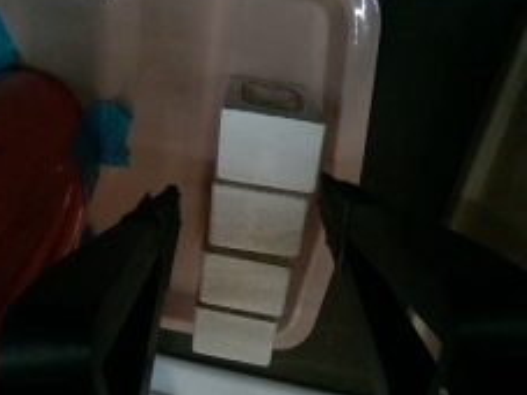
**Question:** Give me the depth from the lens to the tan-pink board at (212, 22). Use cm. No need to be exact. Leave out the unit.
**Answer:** 15

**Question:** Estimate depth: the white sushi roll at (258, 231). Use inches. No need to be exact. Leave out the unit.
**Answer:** 6

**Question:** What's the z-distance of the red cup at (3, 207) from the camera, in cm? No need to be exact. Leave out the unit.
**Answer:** 11

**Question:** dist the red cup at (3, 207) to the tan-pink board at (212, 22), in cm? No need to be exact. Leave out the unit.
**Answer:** 9

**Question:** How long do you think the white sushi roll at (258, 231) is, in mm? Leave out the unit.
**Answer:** 35

